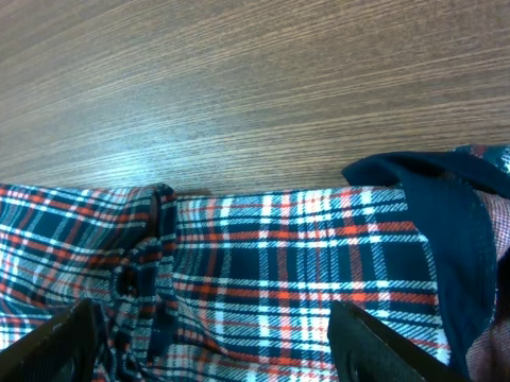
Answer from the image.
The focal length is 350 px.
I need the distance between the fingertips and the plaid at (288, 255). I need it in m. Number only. 0.116
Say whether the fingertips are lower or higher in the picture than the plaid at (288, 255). lower
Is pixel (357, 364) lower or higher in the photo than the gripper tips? lower
